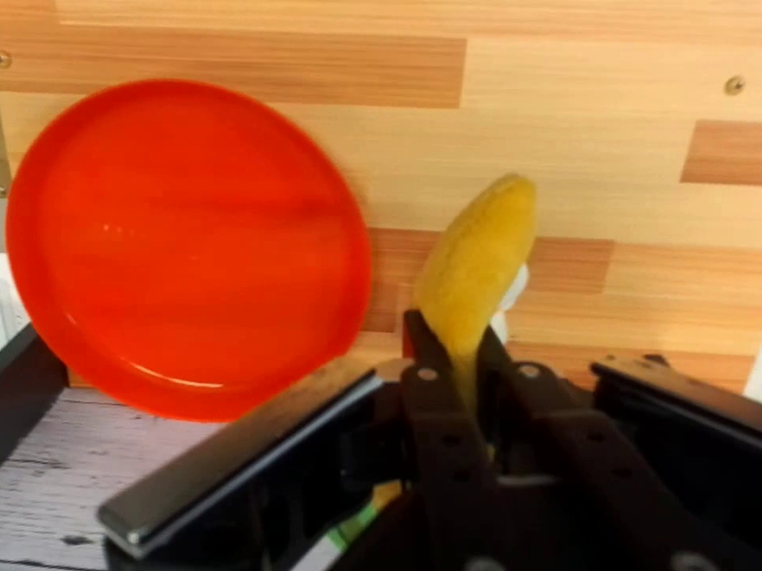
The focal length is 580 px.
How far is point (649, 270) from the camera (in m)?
0.327
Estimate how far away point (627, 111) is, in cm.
29.4
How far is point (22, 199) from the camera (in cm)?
30.2
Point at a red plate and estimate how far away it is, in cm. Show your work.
Location: (186, 238)
Endpoints: (38, 333), (327, 157)
Apparent span = sqrt((327 - 38)^2 + (333 - 157)^2) = 338 px
Actual span ≈ 18.8 cm
Distance from the camera = focal length * actual span / apparent span = 580 * 18.8 / 338 = 32.3 cm
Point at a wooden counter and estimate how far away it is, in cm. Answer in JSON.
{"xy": [599, 174], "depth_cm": 30.6}
